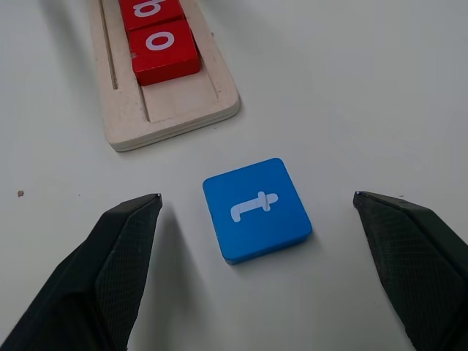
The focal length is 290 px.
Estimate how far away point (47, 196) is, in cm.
12.2
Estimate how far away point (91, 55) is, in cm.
15.8
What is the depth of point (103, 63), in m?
0.147
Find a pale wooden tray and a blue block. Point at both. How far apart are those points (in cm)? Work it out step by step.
Pale wooden tray: at (143, 116), depth ≈ 13.1 cm
Blue block: at (259, 216), depth ≈ 9.9 cm
Offset across the image ≈ 6.4 cm
Depth offset = 13.1 - 9.9 = 3.2 cm
Distance = √(offset across the image² + depth offset²) = √(6.4² + 3.2²) = 7.2 cm
